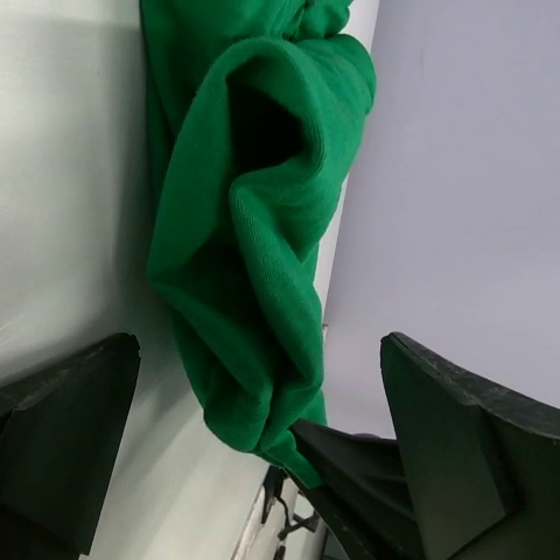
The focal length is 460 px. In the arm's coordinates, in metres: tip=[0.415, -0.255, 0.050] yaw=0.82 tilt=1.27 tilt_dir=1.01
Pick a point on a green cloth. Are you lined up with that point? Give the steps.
Green cloth: at (259, 92)
Going straight down, the gripper lands at: (253, 336)
Error right in the picture ≈ 0.017 m
Error up in the picture ≈ 0.072 m
Picture right, in the arm's axes = (cos(yaw), sin(yaw)) = (cos(0.82), sin(0.82)) = (0.682, 0.731)
Picture up, in the arm's axes = (-sin(yaw), cos(yaw)) = (-0.731, 0.682)
Move = error right · picture right + error up · picture up = 0.017 · (0.682, 0.731) + 0.072 · (-0.731, 0.682) = (-0.041, 0.062) m
Goal = tip + move = (0.415, -0.255) + (-0.041, 0.062) = (0.374, -0.193) m
Distance to move = √((-0.041)² + 0.062²) = 0.074 m
Lined up (within 0.02 m)? 0.074 ≥ 0.02, so no
